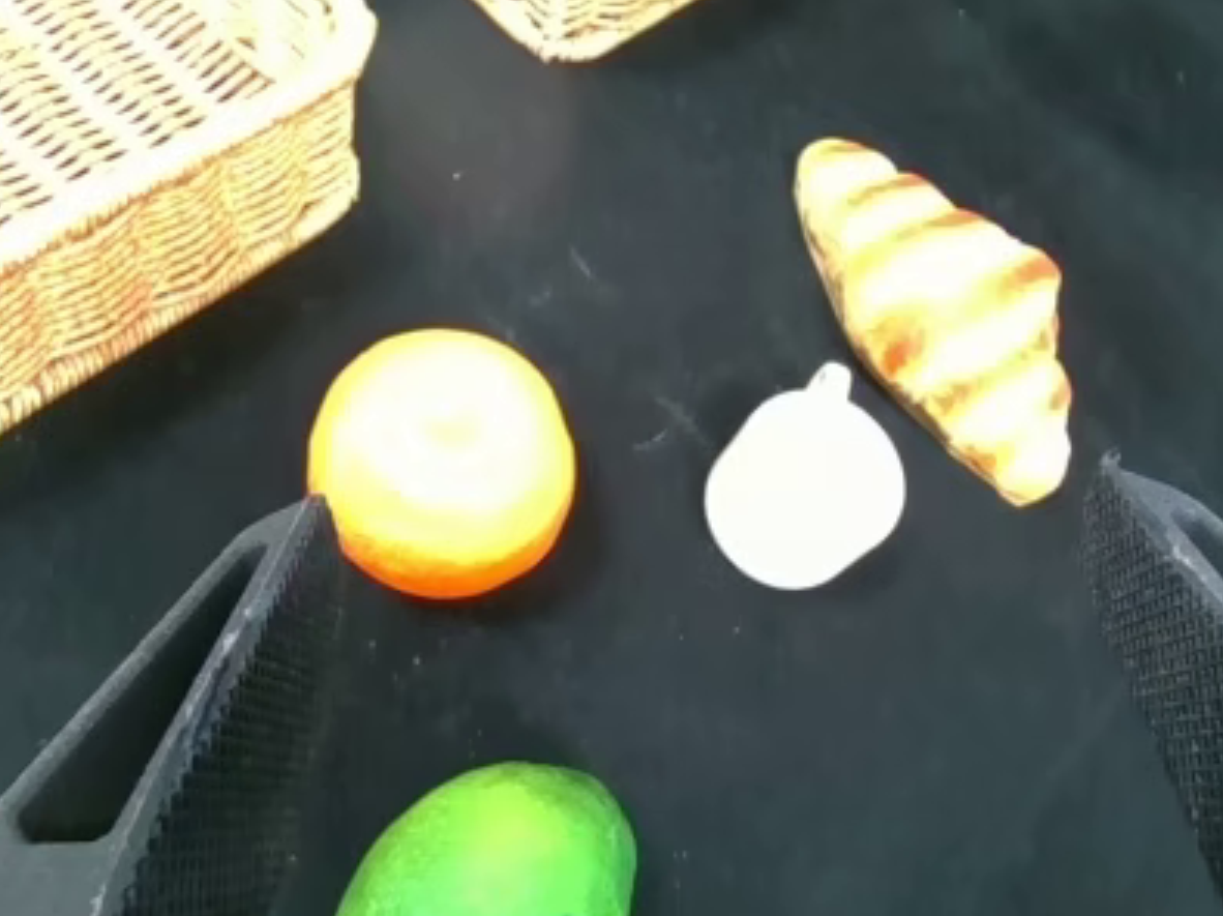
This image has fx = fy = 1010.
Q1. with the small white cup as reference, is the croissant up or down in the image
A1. up

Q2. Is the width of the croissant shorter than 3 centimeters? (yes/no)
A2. no

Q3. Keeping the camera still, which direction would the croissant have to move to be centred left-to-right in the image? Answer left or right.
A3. left

